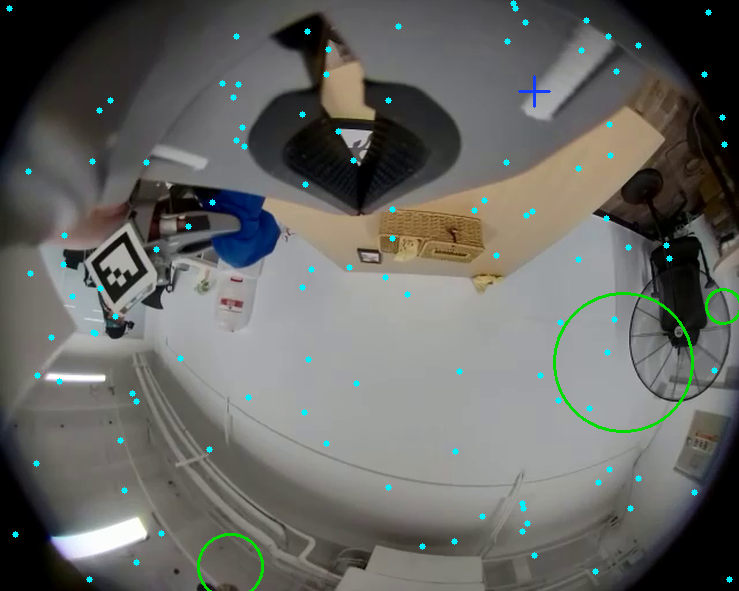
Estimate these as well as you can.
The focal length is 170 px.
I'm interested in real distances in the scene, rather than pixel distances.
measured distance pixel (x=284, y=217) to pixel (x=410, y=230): 44.0cm
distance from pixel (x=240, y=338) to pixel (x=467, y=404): 187.7cm
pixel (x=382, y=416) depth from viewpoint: 96.5cm
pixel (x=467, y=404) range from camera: 84.5cm
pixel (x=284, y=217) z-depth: 56.1cm
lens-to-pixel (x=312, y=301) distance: 123.7cm
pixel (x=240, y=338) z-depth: 141.0cm
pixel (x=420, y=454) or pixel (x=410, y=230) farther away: pixel (x=420, y=454)
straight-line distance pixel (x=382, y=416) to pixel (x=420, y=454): 36.2cm
